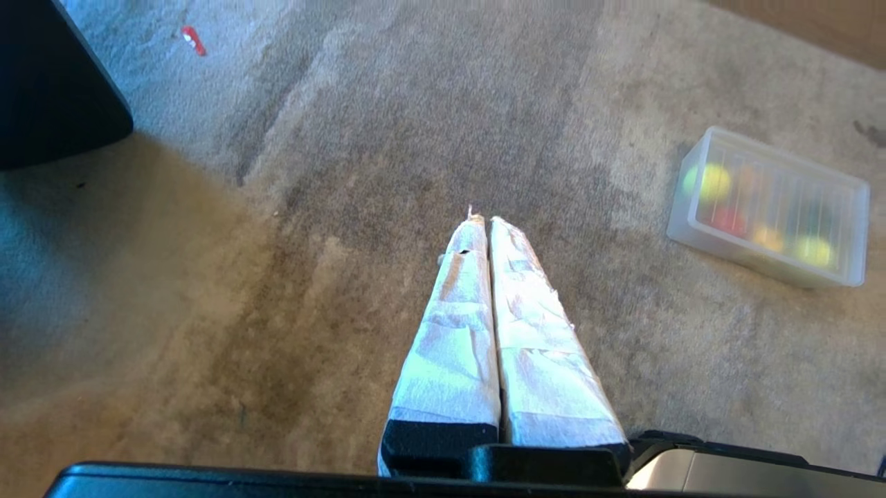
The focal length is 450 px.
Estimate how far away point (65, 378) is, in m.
0.599
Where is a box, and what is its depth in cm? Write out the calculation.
Pixel: (748, 255)
Opposite edges: (755, 270), (796, 156)
Span in pixels = sqrt((796 - 755)^2 + (270 - 156)^2) = 121 px
Real span: about 19.7 cm
Distance from the camera = focal length * real span / span in pixels = 450 * 19.7 / 121 = 73.3 cm
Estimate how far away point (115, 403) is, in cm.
59.7
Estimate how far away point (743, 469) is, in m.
0.401
